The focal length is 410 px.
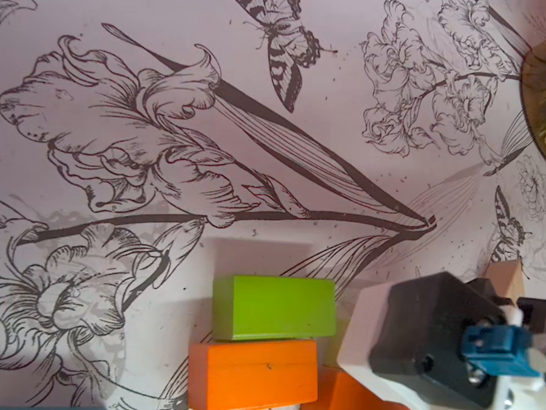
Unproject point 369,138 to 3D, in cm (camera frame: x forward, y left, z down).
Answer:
(30.4, -7.3, -4.6)

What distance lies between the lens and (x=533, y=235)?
38.2 cm

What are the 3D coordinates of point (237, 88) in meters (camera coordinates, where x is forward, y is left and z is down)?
(0.263, 0.019, -0.065)

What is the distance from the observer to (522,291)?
0.308 m

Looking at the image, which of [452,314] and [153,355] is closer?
[452,314]

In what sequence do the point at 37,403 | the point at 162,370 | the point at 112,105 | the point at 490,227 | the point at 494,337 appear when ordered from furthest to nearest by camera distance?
the point at 490,227
the point at 112,105
the point at 162,370
the point at 37,403
the point at 494,337

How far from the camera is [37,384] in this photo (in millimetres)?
183

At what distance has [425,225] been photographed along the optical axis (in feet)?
1.025

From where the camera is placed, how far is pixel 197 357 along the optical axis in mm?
199

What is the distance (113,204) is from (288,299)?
0.316 feet

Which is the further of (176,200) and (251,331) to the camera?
(176,200)

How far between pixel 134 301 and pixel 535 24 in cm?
52.8

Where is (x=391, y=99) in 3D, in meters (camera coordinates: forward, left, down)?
(0.325, -0.096, -0.078)

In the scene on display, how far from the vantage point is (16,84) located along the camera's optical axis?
0.210 m

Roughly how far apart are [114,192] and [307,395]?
13.5 centimetres

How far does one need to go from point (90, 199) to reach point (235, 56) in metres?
0.118

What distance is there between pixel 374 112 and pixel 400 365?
23.6 cm

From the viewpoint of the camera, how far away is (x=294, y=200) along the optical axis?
10.34 inches

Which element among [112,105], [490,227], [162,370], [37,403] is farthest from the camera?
[490,227]

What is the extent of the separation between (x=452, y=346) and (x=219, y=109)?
18.8cm

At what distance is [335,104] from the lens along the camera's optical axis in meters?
0.296

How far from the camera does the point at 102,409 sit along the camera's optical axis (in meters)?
0.189
